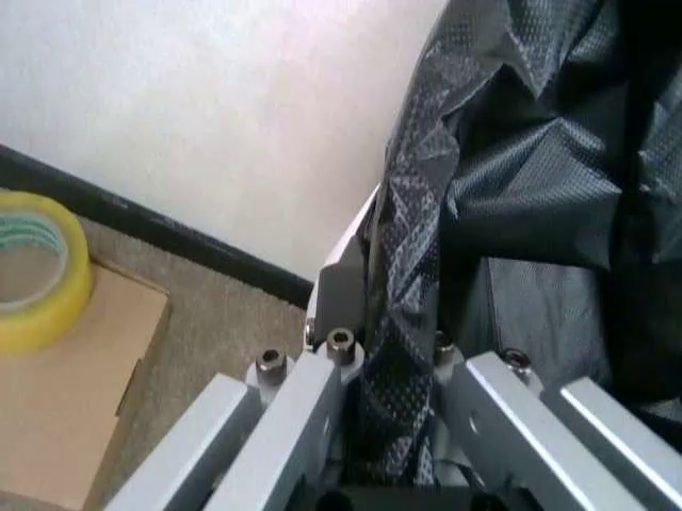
Length of the straight line joining the surface at (290, 77) and the surface at (75, 487) (millimetres)? A rough figure will do. Leave out the unit.
Answer: 352
Give me the depth of the cardboard box. I need it in millimetres. A rough figure will do. Leave out the unit.
Answer: 358
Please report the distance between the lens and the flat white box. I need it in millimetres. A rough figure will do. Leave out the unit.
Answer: not in frame
How distant is the surface at (240, 116) from the surface at (147, 284) (millimetres)? A rough figure will do. Leave out the unit.
Answer: 194
Distance of the yellow tape roll from the lens (millimetres)? A rough figure will do. Leave out the unit.
Answer: 371
